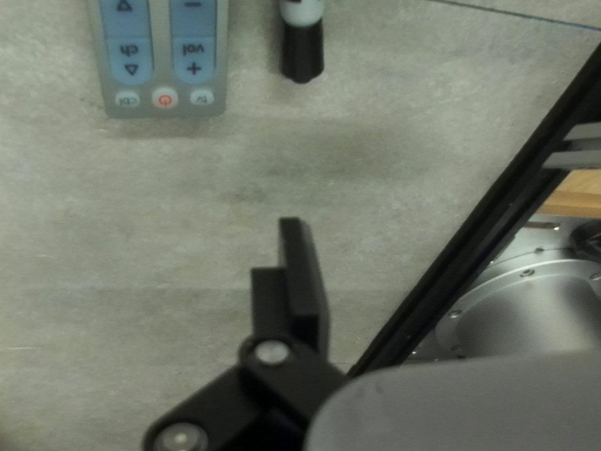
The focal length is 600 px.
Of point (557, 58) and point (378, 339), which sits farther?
point (378, 339)

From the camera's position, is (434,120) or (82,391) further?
(82,391)

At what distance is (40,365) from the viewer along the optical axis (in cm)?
40.4

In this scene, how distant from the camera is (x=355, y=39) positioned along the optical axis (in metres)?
0.244

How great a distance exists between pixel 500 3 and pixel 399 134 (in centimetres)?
7.3

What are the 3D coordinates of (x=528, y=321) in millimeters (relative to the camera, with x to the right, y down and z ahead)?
(144, 61, 386)

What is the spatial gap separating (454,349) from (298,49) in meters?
0.316

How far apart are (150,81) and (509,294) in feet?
0.929

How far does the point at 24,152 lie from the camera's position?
25.8cm

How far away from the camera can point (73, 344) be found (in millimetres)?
389

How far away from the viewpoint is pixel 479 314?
408mm

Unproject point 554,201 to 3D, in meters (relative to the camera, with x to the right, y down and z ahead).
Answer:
(0.147, -0.014, 0.356)

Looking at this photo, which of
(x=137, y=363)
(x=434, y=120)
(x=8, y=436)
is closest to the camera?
(x=434, y=120)

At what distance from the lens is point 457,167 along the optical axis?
31.6 cm

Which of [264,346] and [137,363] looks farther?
[137,363]

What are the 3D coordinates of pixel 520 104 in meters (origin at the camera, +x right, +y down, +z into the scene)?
(0.103, -0.057, 0.289)

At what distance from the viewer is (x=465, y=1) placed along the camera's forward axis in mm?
240

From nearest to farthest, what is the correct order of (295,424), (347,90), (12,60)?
(295,424) → (12,60) → (347,90)

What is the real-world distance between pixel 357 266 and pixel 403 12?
0.173 metres

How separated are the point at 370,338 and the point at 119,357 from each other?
18.4cm

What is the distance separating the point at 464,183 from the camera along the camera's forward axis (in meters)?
0.328

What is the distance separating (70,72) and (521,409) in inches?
8.41

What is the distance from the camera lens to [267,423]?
0.101m
